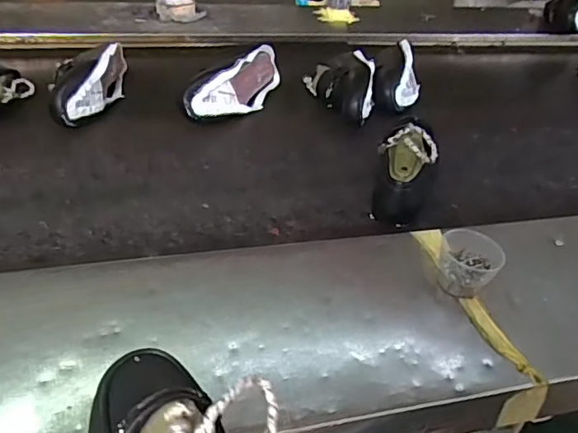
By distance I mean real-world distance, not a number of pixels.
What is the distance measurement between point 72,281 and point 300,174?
37.1 cm

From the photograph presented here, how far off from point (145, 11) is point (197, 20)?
141 mm

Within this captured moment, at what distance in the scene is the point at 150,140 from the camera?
83.5cm

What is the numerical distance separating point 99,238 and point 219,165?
21.7 cm

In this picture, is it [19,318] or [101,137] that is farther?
[101,137]

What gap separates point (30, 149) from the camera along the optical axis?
78.3 cm

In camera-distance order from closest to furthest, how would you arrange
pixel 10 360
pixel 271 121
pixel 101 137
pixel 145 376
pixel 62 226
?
pixel 145 376 → pixel 10 360 → pixel 62 226 → pixel 101 137 → pixel 271 121

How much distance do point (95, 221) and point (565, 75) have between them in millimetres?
1149

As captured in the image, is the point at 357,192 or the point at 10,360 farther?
the point at 357,192

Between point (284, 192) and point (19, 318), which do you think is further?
point (284, 192)

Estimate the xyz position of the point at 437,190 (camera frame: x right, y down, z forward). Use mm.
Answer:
(218, -38, 791)

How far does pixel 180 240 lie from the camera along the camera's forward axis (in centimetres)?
65.4

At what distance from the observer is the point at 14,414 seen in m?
0.414

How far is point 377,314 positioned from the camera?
537 mm

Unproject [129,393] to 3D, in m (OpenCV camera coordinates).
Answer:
(-0.116, 0.129, 0.392)

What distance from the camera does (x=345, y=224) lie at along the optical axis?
708 mm

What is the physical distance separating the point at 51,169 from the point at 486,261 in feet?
1.904

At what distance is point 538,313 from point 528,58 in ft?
3.091

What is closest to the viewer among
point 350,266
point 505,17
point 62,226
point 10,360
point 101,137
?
point 10,360

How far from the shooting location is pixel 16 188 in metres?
0.706

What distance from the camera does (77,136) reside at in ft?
2.727

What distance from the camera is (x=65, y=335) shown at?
1.568 feet

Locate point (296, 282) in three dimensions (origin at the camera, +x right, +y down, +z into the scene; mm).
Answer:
(8, 69, 558)
